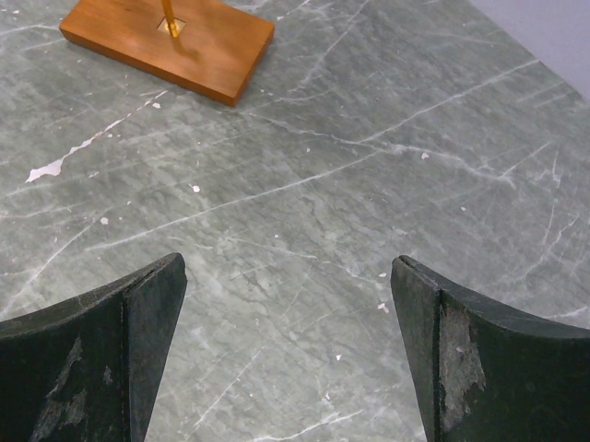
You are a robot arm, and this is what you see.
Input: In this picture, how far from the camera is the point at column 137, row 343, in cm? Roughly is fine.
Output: about 10 cm
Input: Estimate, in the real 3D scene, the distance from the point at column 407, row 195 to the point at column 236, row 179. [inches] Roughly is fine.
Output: about 8 in
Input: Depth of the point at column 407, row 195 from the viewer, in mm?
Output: about 413 mm
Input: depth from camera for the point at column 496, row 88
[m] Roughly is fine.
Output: about 0.48 m
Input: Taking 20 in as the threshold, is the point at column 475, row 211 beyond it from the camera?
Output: no
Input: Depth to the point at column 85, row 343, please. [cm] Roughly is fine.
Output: about 8 cm
